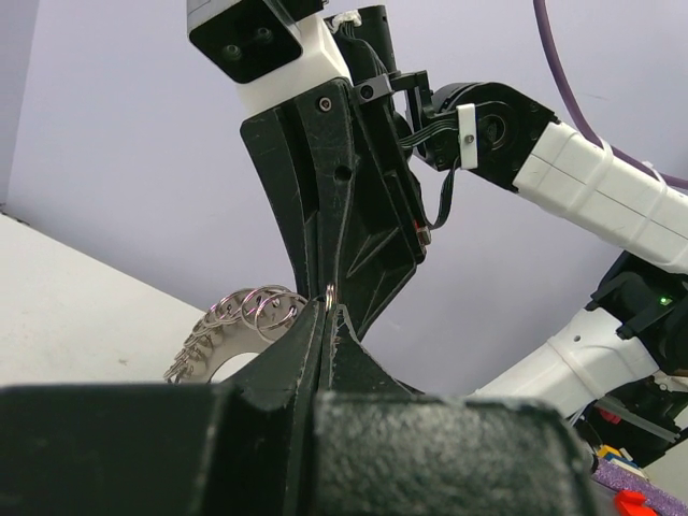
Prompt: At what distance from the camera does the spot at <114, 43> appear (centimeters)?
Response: 64.4 centimeters or so.

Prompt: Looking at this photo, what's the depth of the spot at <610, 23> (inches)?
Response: Its depth is about 20.8 inches.

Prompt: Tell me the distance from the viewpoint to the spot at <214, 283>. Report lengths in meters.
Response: Roughly 0.745 meters.

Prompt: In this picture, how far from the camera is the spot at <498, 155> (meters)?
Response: I'd say 0.276 meters.

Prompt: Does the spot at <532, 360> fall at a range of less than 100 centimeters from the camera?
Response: Yes.

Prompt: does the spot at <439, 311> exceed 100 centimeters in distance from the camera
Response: No.

